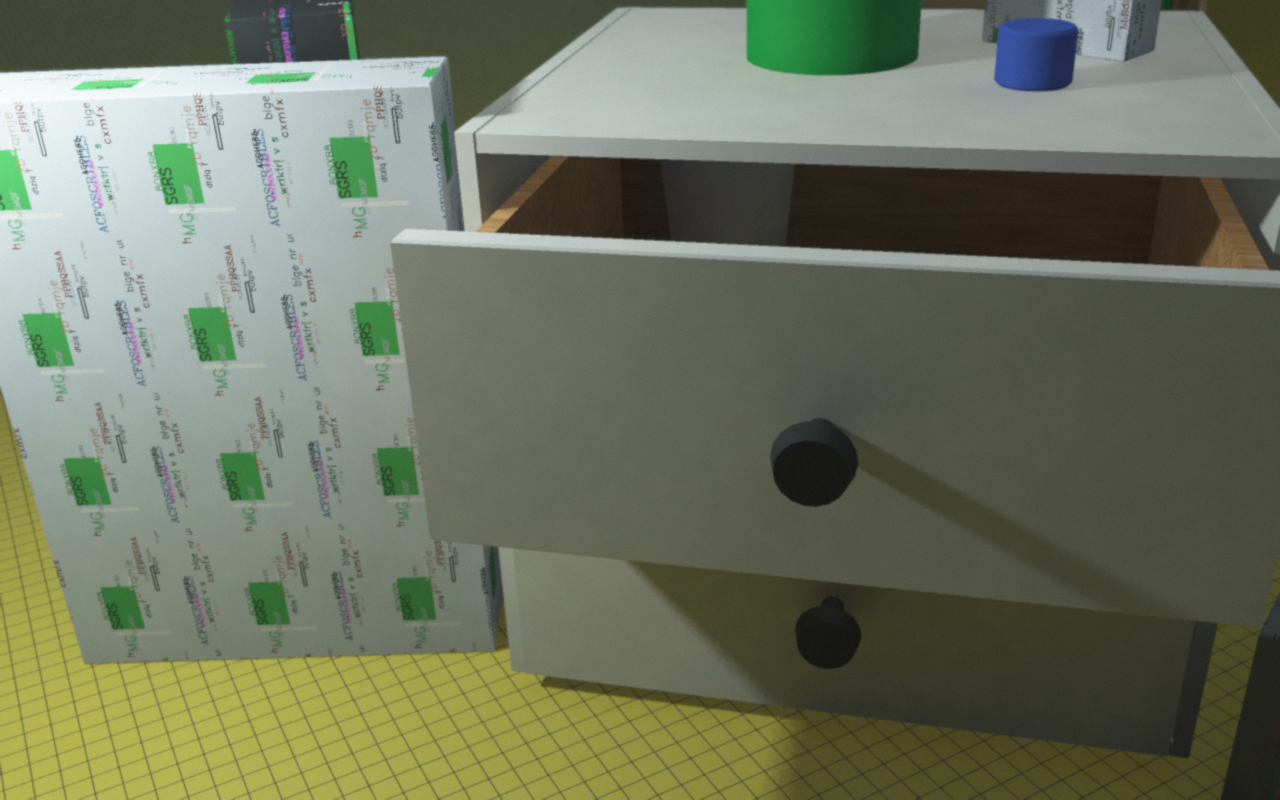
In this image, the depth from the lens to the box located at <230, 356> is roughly 562mm.
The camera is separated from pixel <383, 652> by 638mm.
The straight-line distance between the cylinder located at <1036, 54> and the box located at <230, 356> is 368mm.
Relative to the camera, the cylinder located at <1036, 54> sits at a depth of 517mm.
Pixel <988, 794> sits 541mm from the camera.
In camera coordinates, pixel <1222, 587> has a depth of 409mm.
